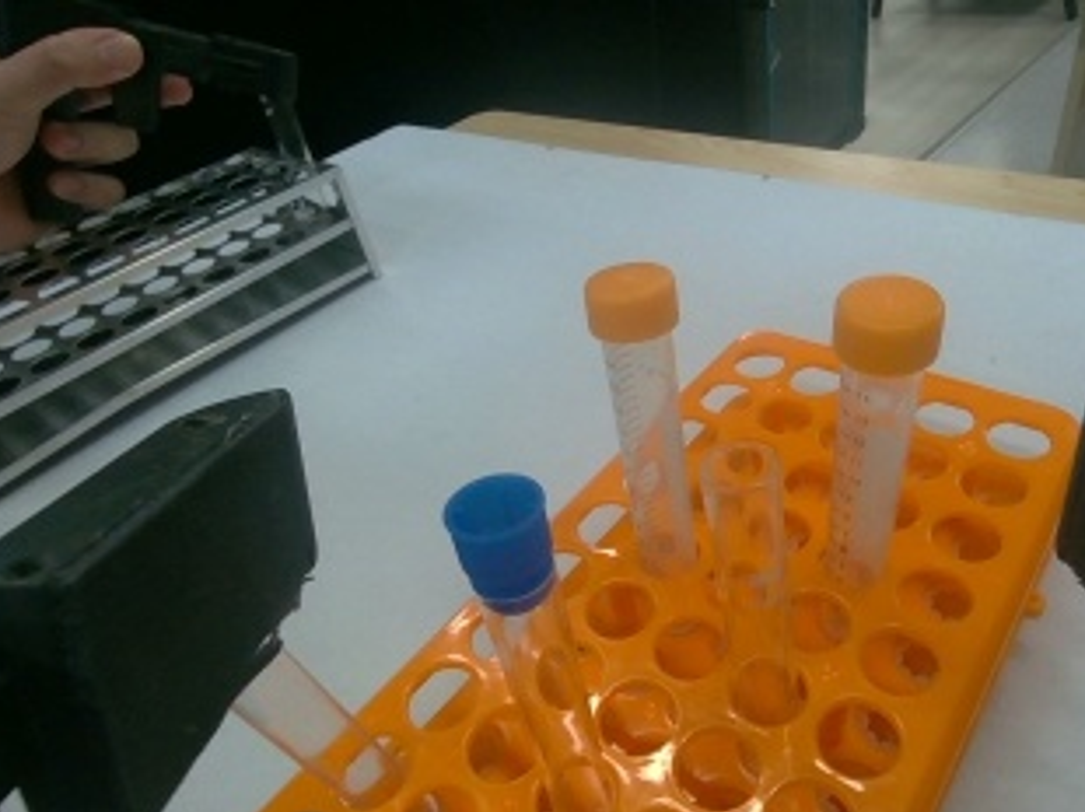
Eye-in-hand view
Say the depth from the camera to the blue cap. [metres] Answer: 0.125 meters
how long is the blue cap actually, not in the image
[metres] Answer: 0.023 meters
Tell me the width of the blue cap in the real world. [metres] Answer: 0.015 meters
